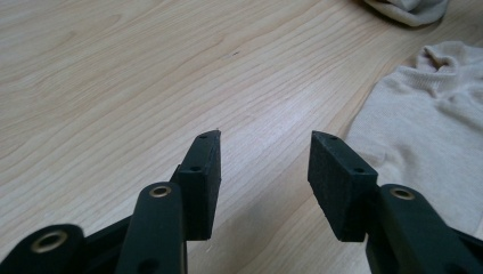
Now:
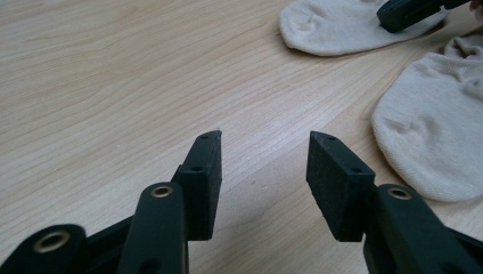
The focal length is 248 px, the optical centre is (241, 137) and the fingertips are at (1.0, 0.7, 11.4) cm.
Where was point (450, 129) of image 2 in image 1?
[428, 160]
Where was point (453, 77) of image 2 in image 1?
[427, 92]
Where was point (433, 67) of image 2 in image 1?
[405, 83]
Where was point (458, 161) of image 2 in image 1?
[439, 200]
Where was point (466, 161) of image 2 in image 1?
[448, 199]
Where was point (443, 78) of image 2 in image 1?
[417, 93]
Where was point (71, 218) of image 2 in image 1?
out of view
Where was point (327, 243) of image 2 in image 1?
out of view
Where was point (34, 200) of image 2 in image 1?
out of view
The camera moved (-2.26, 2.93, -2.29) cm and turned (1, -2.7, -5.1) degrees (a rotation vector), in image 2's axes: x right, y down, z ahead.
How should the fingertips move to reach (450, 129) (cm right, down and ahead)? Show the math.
Match in image 1: (428, 160)
Lens distortion: small
Without the rotation = (428, 160) rotated by (-1, 2.7, 5.1) degrees = (444, 183)
Parallax in y = 183 − 129 = 54 px
Pixels from centre = 183 − 137 = 46 px
Depth = (focal length × move down − pixels from centre × move ahead) / parallax = (248 × 2.93 − 46 × (-2.29)) / 54 = (726.64 − (-105.34)) / 54 = 831.98 / 54 = 15.4 cm
Right of the camera = (x − centre x) × depth / focal length = (450 − 241) × 15.4 / 248 = 13.0 cm
Down from the camera = (y − centre y) × depth / focal length = (129 − 137) × 15.4 / 248 = -0.5 cm
Offset = (right, down, depth) − fingertips = (13.0, -0.5, 15.4) − (1.0, 0.7, 11.4) = (12.0, -1.2, 4.0) cm
If I closed now, would that point be between the fingertips? no
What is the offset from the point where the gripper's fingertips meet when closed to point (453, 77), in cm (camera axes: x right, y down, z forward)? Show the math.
Match in image 1: (427, 92)
Lens distortion: small
Without the rotation = (427, 92) rotated by (-1, 2.7, 5.1) degrees = (449, 113)
Parallax in y = 113 − 77 = 36 px
Pixels from centre = 113 − 137 = -24 px
Depth = (focal length × move down − pixels from centre × move ahead) / parallax = (248 × 2.93 − (-24) × (-2.29)) / 36 = (726.64 − 54.96) / 36 = 671.68 / 36 = 18.7 cm
Right of the camera ≈ 16.2 cm
Down from the camera ≈ -4.6 cm
Offset = (right, down, depth) − fingertips = (16.2, -4.6, 18.7) − (1.0, 0.7, 11.4) = (15.2, -5.3, 7.3) cm
If I closed now, would that point be between the fingertips? no
